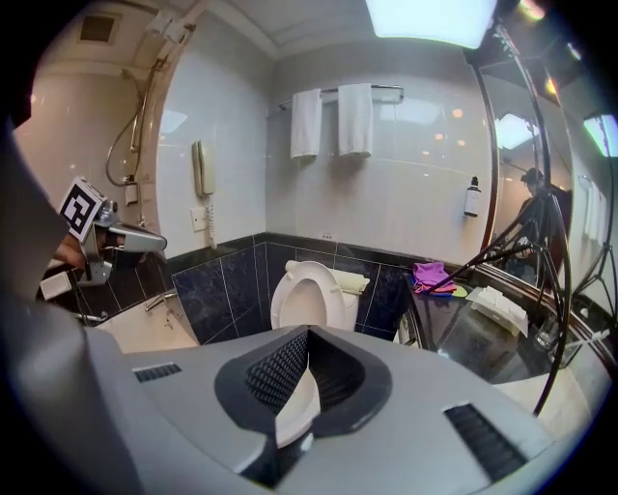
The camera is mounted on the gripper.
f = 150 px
1. How far is pixel x=185, y=324 from me, looking through this camera?
(1) 54 cm
(2) 31 cm
1
2. How far is pixel x=309, y=139 from me, looking through this camera?
(1) 94 cm
(2) 18 cm
(3) 31 cm
(4) 54 cm
4
3. How far is pixel x=399, y=216 from me, looking through this camera?
(1) 187 cm
(2) 32 cm
(3) 104 cm
(4) 57 cm
4
4. How far is pixel x=327, y=220 from me, looking through this camera?
(1) 114 cm
(2) 72 cm
(3) 183 cm
2
5. How far is pixel x=324, y=231 from me, looking through this camera?
(1) 34 cm
(2) 16 cm
(3) 74 cm
3
6. How far is pixel x=180, y=265 from me, looking through this camera?
(1) 130 cm
(2) 27 cm
(3) 45 cm
(4) 77 cm
3
7. How far back from the lens is pixel x=439, y=217?
(1) 50 cm
(2) 21 cm
(3) 77 cm
(4) 32 cm
1
8. Please determine how far apart pixel x=439, y=217 and pixel x=327, y=220 are.
(1) 215 cm
(2) 52 cm
(3) 105 cm
(4) 437 cm
2
